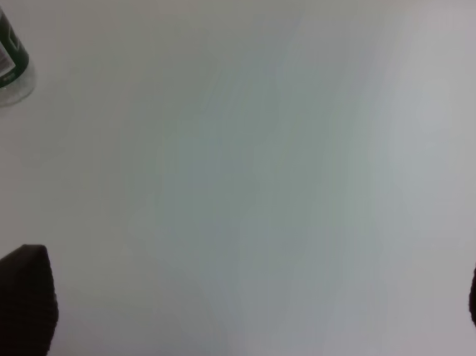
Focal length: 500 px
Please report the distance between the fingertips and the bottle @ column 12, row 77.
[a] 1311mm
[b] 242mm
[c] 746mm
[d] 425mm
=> [d] 425mm
